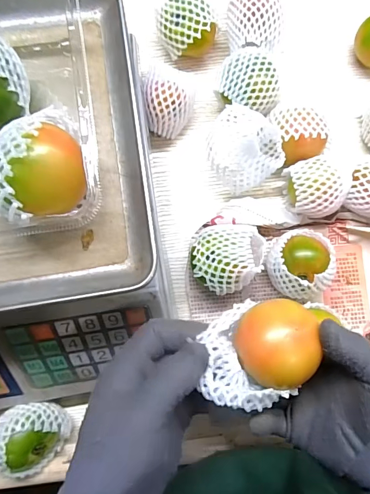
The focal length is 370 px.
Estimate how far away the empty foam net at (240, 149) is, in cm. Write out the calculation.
Edge pixels: (217, 116), (269, 177)
Real size ~ 7.8 cm
Apparent size = sqrt((269 - 217)**2 + (177 - 116)**2) = 80 px
Depth = focal length * real size / apparent size = 370 * 7.8 / 80 = 36.1 cm
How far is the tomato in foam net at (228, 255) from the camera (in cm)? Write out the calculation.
Edge pixels: (189, 258), (264, 258)
Real size ~ 7.0 cm
Apparent size = 264 - 189 = 75 px
Depth = focal length * real size / apparent size = 370 * 7.0 / 75 = 34.5 cm
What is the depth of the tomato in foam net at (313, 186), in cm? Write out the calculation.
Edge pixels: (282, 174), (351, 174)
Real size ~ 6.6 cm
Apparent size = 351 - 282 = 69 px
Depth = focal length * real size / apparent size = 370 * 6.6 / 69 = 35.4 cm
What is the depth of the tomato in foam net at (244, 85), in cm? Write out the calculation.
Edge pixels: (255, 46), (255, 111)
Real size ~ 6.5 cm
Apparent size = 111 - 46 = 65 px
Depth = focal length * real size / apparent size = 370 * 6.5 / 65 = 37.0 cm
